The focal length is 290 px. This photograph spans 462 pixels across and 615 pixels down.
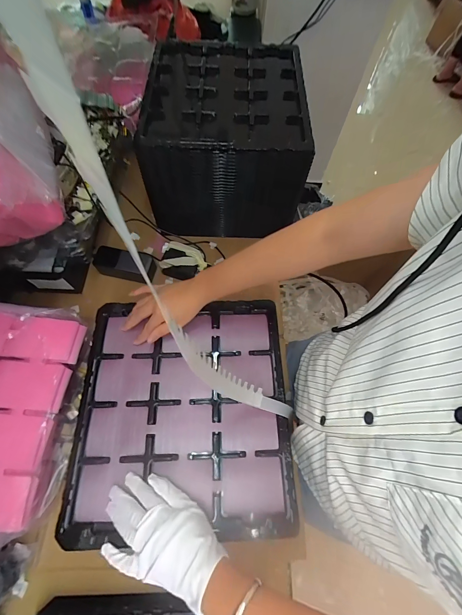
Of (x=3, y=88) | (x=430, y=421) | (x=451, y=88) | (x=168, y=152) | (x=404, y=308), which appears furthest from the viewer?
(x=451, y=88)

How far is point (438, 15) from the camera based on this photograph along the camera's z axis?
6.127ft

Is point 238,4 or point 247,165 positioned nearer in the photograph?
point 247,165

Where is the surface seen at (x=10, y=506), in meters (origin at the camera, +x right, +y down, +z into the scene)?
(-0.310, 0.280, 0.407)

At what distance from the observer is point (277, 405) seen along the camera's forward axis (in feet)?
1.525

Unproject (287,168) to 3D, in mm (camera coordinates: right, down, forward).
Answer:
(112, -278, 576)

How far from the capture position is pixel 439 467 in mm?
206

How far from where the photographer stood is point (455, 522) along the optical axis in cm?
18.6

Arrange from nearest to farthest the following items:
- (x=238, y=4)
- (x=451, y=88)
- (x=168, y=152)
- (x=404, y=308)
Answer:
1. (x=404, y=308)
2. (x=168, y=152)
3. (x=238, y=4)
4. (x=451, y=88)

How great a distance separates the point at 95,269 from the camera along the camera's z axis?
68.7 centimetres

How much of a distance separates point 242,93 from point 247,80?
3.58 inches

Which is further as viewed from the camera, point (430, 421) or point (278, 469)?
point (278, 469)

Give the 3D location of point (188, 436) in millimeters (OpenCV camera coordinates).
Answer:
(-69, 206, 462)

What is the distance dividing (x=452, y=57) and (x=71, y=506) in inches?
114.83

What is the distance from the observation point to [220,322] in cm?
54.6

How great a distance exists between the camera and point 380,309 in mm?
295

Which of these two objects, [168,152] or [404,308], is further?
[168,152]

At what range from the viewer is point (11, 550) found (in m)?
0.439

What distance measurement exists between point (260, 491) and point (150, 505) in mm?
160

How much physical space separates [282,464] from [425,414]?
28.2cm

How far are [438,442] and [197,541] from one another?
31.2 cm

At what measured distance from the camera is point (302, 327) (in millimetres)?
1199

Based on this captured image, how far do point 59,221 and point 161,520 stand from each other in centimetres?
45.4
